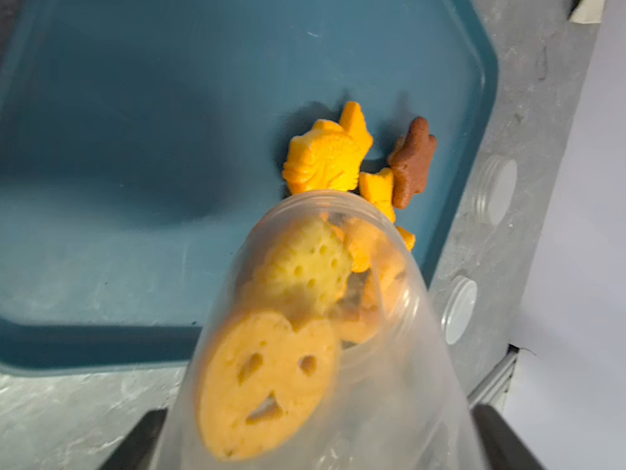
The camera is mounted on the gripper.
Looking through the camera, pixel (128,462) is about eight centimetres away.
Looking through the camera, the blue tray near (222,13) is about fourteen centimetres away.
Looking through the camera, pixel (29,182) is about twelve centimetres away.
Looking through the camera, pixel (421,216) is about thirty-two centimetres away.
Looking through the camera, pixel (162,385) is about eighteen centimetres away.
